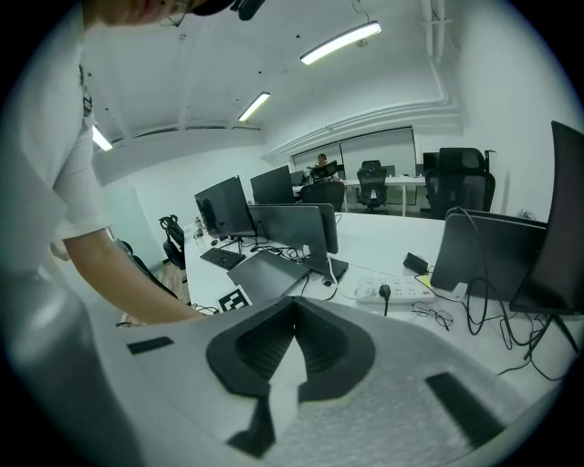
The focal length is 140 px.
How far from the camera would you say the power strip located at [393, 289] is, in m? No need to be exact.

0.35 metres

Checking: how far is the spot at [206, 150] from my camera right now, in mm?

3435 millimetres

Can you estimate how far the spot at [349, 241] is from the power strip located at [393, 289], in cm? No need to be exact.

39 centimetres

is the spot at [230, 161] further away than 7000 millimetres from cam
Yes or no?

No

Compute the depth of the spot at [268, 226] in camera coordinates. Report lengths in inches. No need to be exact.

35 inches

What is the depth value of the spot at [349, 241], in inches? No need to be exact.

29 inches

